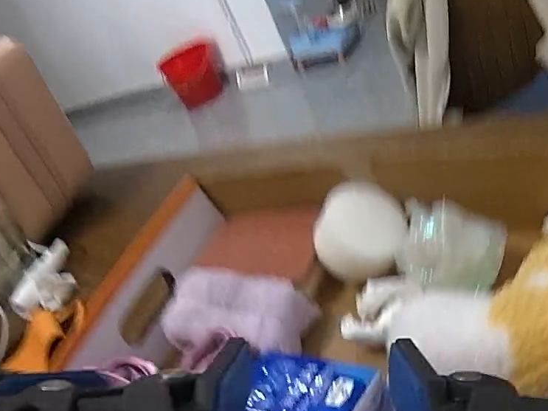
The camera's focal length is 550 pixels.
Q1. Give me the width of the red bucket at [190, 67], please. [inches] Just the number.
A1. 11.9

